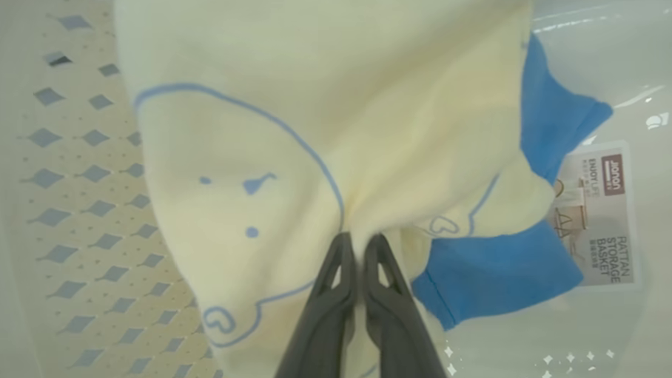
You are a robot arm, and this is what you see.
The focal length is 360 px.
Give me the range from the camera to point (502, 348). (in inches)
Approximately 6.5in.
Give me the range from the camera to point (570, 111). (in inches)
Approximately 5.0in.
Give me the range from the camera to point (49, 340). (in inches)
Approximately 5.3in.
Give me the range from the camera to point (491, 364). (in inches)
Approximately 6.6in.
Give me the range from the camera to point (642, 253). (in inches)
Approximately 5.4in.
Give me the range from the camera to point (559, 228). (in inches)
Approximately 5.7in.
